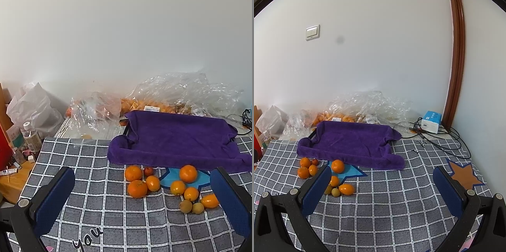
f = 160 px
in the picture how much farther away the small red fruit at column 148, row 171 is than the grey checked cloth at column 119, row 215
Give it in centimetres. Answer: 7.8 cm.
please estimate depth for the surface at column 161, row 77
Give it in centimetres. Answer: 57.1 cm.
Which lies at the greater depth: the purple towel at column 177, row 139 or the surface at column 210, row 214? Answer: The purple towel at column 177, row 139.
Is it the case that the bottle at column 31, row 136 lies farther from the camera than the surface at column 124, row 134? Answer: Yes.
Compare the depth of the surface at column 223, row 141 and the surface at column 84, row 90. Which is farther? Answer: The surface at column 84, row 90.
How far would I have to move to get from the grey checked cloth at column 119, row 215 to the surface at column 210, row 214 in a straight line in centimetres? Answer: 18.5 cm.
